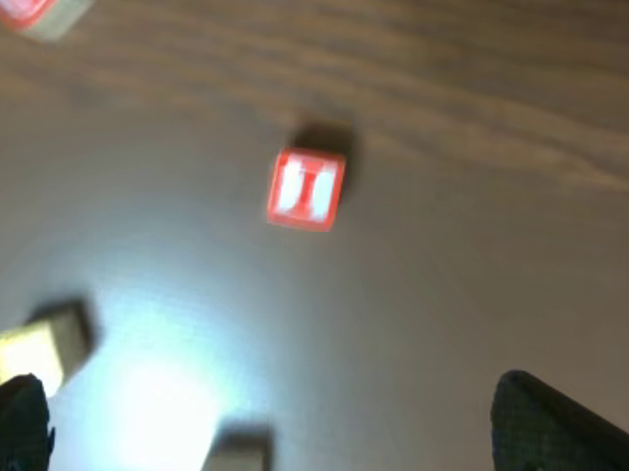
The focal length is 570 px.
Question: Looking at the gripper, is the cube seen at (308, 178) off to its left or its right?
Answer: right

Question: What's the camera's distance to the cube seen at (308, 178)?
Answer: approx. 10.0in

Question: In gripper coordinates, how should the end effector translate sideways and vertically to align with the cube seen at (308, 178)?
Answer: 0.8in right; 0.9in down

